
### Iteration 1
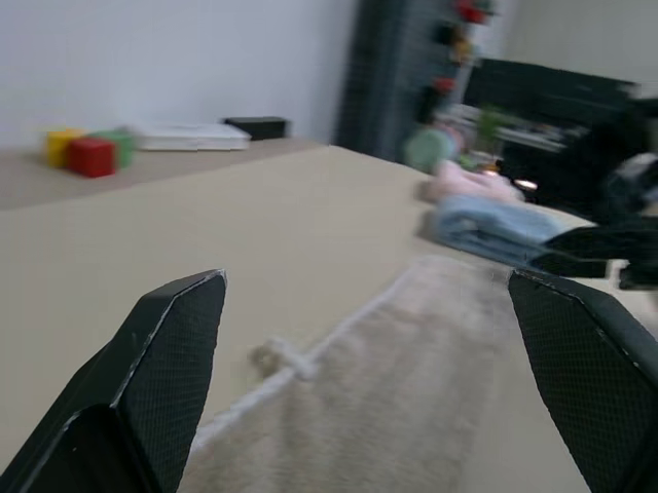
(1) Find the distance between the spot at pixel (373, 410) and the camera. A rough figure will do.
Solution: Somewhere near 9 inches.

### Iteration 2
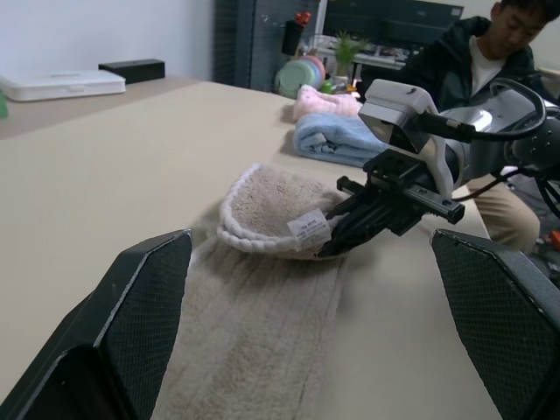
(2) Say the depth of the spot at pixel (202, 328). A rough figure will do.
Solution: It's 8 inches away.
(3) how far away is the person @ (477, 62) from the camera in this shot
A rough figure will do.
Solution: About 45 inches.
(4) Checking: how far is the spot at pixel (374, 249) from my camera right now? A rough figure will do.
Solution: Close to 12 inches.
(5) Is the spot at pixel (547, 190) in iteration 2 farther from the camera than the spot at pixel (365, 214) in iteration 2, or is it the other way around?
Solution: The spot at pixel (547, 190) in iteration 2 is the farther one.
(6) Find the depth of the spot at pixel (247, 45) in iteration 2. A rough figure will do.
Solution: Its depth is about 44 inches.
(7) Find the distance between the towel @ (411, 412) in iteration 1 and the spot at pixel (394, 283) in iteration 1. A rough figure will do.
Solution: 6 inches
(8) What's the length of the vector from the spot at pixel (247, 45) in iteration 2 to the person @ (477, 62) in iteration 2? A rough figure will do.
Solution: Around 30 inches.
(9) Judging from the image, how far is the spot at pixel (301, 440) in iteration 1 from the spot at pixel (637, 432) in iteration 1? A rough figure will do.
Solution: About 6 inches apart.
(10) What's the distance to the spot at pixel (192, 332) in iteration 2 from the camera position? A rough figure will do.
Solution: Approximately 8 inches.
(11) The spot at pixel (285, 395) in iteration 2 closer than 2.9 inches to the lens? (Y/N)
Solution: N
